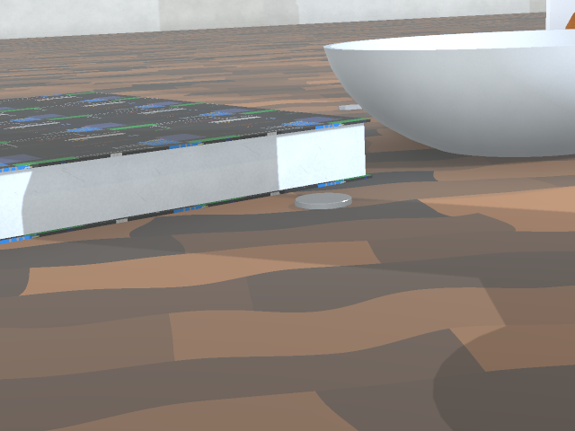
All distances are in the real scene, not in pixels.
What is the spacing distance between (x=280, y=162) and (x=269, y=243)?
75 millimetres

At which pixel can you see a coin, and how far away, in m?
[322, 201], 0.313 m

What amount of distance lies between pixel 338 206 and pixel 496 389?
0.153 meters

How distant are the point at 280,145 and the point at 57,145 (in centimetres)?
7.4

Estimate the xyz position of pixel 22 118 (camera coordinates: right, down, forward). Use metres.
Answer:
(-0.112, -0.041, 0.422)

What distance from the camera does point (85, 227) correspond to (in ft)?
0.982

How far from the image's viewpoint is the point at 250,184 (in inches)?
13.16

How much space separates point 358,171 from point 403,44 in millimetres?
145

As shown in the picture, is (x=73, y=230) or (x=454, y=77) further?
(x=454, y=77)

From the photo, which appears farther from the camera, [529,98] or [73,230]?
[529,98]

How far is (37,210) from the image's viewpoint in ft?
0.957

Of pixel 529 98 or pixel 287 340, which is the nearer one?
pixel 287 340

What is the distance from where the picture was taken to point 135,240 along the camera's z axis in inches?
11.08

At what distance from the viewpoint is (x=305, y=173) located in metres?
0.347

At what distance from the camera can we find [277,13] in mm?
3358

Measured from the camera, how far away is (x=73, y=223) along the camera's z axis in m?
0.299

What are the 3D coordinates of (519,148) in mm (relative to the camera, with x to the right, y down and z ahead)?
(89, -26, 381)

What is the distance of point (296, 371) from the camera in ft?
0.573
